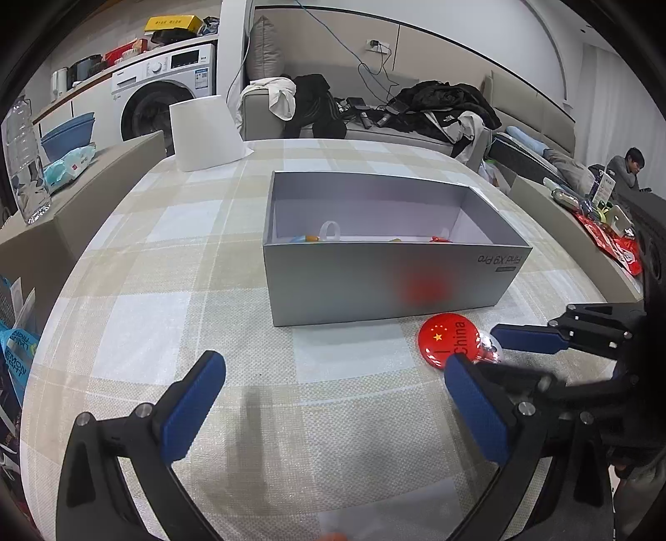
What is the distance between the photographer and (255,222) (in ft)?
0.784

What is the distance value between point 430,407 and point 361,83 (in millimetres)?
1801

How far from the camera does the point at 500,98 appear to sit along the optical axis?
137.2 centimetres

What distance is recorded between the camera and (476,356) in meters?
0.141

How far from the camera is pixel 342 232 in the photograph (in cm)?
22.5

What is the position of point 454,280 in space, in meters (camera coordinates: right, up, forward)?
(0.078, 0.002, 0.152)

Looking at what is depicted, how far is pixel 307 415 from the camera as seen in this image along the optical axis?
0.394 ft

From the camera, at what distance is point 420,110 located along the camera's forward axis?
114.8 cm

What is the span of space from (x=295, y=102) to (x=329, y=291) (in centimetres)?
120.0

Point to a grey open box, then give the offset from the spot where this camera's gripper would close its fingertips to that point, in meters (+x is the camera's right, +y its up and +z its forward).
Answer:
[387,274], offset (0.029, 0.040, 0.006)

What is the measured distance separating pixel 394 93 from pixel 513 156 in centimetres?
103.1

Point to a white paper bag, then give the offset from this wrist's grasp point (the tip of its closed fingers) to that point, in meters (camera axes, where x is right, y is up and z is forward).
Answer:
[204,133], offset (-0.198, 0.266, 0.178)

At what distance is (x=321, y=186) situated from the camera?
7.53 inches

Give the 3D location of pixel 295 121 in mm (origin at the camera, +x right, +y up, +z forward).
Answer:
(-166, 712, 955)

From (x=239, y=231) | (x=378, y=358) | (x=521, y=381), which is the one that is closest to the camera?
(x=521, y=381)

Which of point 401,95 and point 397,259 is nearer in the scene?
point 397,259

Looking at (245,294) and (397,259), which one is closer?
(397,259)

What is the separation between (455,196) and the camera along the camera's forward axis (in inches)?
8.44

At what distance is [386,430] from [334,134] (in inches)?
46.01
